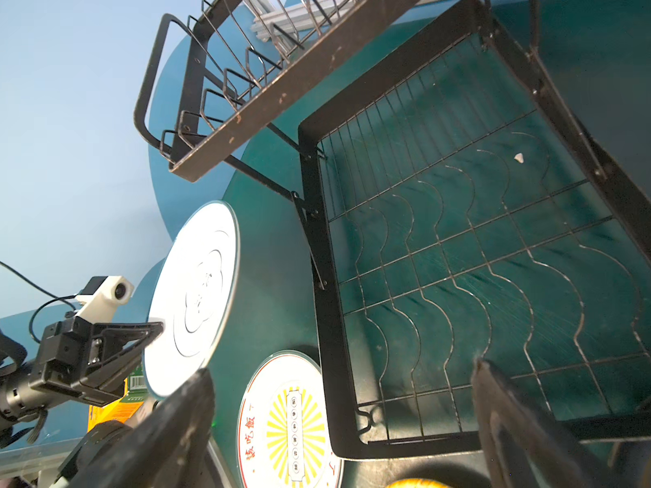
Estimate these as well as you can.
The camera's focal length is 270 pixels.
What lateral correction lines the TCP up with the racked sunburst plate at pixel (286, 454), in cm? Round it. 6 to the left
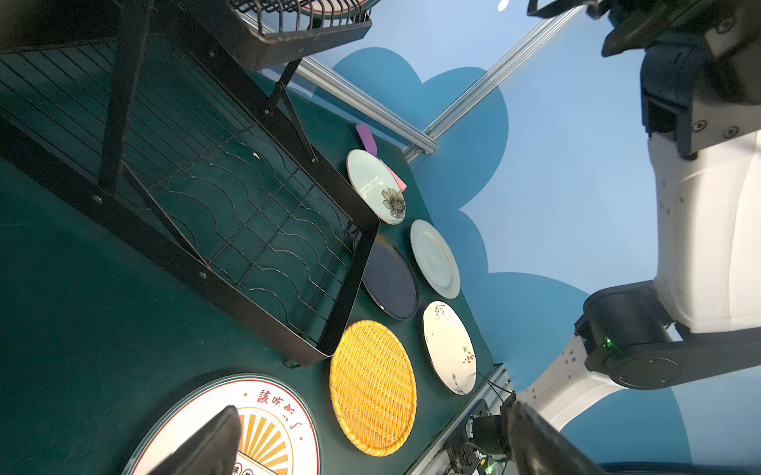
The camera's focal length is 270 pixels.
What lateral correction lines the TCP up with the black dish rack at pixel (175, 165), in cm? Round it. 24 to the left
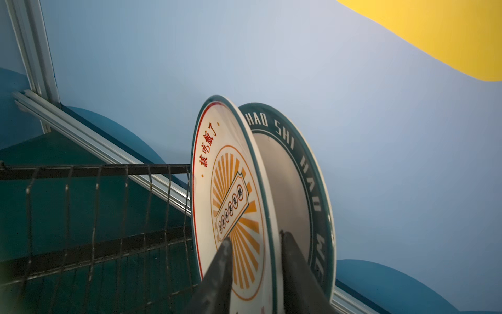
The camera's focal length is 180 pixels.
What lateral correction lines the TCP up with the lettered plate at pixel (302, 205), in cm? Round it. 3 to the right
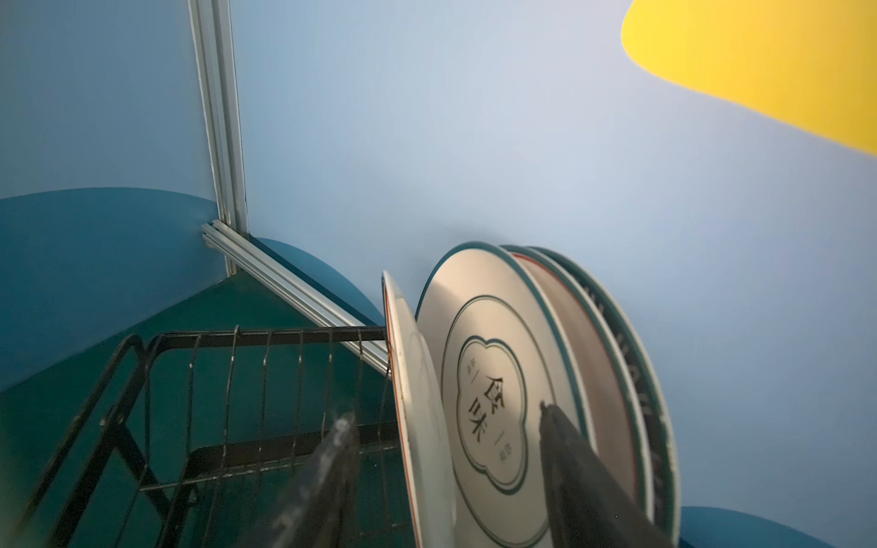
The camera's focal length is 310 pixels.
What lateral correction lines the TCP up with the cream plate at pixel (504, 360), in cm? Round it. 4 to the right
